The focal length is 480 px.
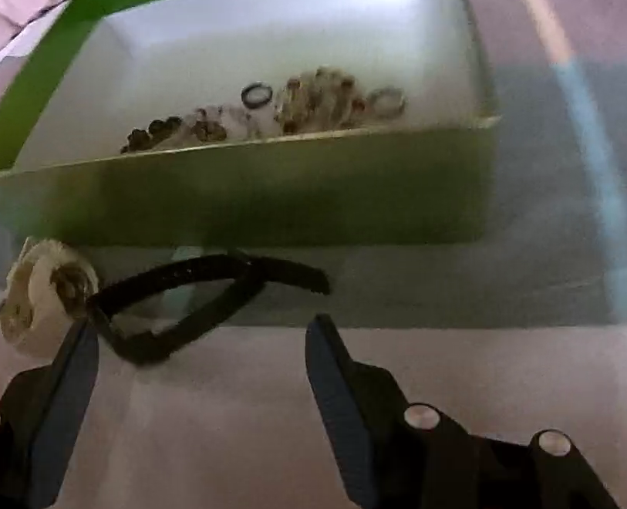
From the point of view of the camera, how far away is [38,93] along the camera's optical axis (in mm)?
269

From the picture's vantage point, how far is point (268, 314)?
0.671ft

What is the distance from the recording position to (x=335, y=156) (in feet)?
0.535

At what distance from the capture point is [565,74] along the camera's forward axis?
0.231 meters

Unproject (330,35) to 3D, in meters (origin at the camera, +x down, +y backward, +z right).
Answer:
(-0.143, -0.292, 0.016)

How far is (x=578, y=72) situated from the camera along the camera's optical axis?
0.229m

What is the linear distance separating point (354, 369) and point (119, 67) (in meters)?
0.339

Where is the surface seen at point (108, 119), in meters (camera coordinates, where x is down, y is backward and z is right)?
(-0.097, -0.309, -0.146)

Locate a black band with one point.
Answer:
(197, 295)

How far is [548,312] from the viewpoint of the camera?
0.175 m

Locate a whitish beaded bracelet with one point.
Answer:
(47, 295)

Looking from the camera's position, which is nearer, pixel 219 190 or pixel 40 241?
pixel 219 190

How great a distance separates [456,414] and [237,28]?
0.297 m

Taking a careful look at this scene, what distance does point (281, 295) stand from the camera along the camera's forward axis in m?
0.208

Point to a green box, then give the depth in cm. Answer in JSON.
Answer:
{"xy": [251, 199], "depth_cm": 19.1}

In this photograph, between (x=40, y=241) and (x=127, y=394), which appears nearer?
(x=127, y=394)

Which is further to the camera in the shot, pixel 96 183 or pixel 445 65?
pixel 445 65

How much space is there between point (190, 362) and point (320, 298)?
6.3cm

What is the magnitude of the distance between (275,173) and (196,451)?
116mm

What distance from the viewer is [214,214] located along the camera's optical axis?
0.204 metres
